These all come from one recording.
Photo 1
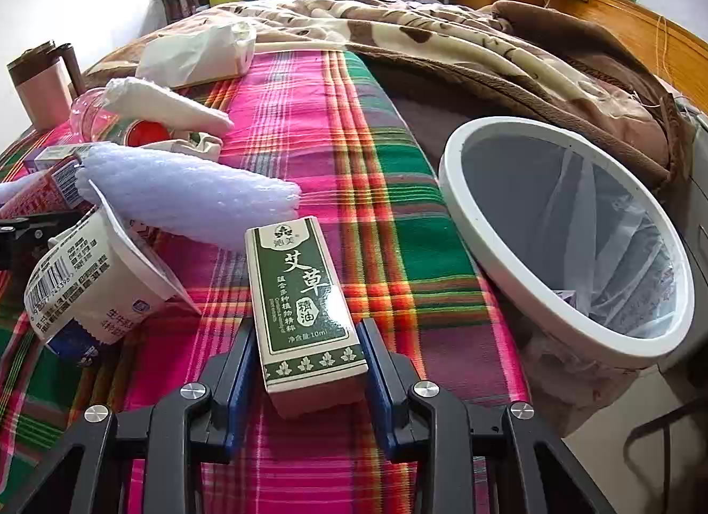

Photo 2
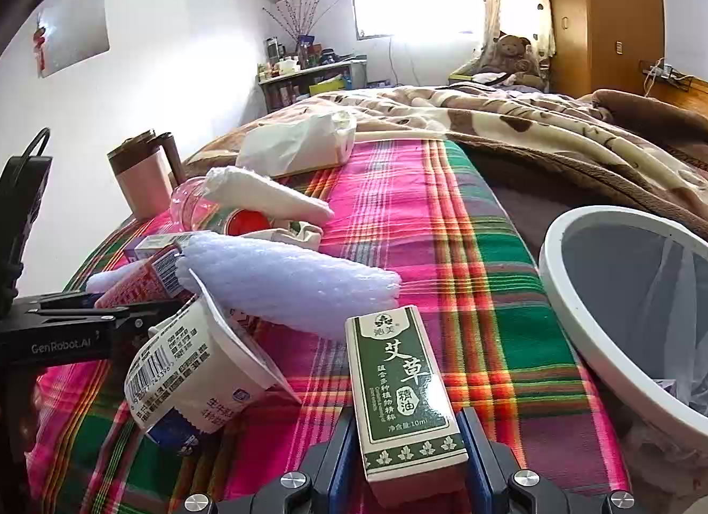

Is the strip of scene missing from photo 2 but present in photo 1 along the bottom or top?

Bottom.

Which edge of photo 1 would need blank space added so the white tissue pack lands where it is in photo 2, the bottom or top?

Top.

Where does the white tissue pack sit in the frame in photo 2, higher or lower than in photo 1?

Lower.

